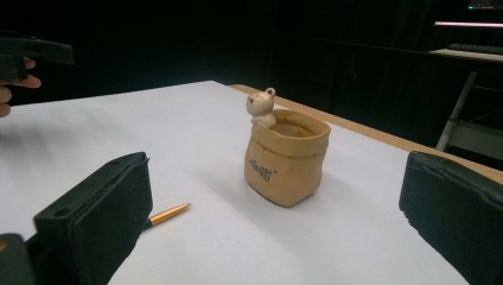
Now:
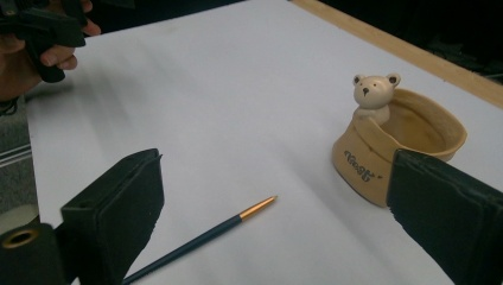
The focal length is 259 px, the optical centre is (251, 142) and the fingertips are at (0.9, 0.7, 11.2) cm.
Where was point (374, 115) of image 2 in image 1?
[261, 120]
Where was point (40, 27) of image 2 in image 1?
out of view
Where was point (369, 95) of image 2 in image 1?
[254, 103]
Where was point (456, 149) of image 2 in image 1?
[325, 134]
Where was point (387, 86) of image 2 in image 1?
[267, 96]
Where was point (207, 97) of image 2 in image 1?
[137, 142]
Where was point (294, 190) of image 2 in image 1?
[208, 200]
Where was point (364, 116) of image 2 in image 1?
[255, 122]
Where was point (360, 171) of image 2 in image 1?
[261, 173]
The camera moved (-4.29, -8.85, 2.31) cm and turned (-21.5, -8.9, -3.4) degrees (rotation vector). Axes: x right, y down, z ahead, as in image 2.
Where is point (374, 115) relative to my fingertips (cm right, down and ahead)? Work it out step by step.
In image 1: (261, 120)
Lens distortion: small
With the camera's turn undone = (261, 120) rotated by (21.5, 8.9, 3.4) degrees = (310, 14)
Disparity in y = 14 − 115 = -101 px
Pixels from centre = 14 − 142 = -128 px
Depth = (focal length × move down − pixels from centre × move ahead) / disparity = (259 × (-8.85) − (-128) × 2.31) / (-101) = (-2292.15 − (-295.68)) / (-101) = -1996.47 / (-101) = 19.8 cm
Right of the camera = (x − centre x) × depth / focal length = (374 − 251) × 19.8 / 259 = 9.4 cm
Down from the camera = (y − centre y) × depth / focal length = (115 − 142) × 19.8 / 259 = -2.1 cm
From the fingertips = (right, down, depth) − fingertips = (9.4, -2.1, 19.8) − (0.9, 0.7, 11.2) = (8.5, -2.8, 8.6) cm
If I closed now, would that point be between the fingertips? no
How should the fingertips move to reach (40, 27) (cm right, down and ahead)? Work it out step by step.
In image 1: out of view, so can't triangulate
Estimated depth ≈ 20.8 cm
Right of the camera ≈ -17.1 cm
Down from the camera ≈ -9.3 cm
From the fingertips = (right, down, depth) − fingertips = (-17.1, -9.3, 20.8) − (0.9, 0.7, 11.2) = (-18.0, -10.0, 9.6) cm
If I closed now, would that point be between the fingertips? no
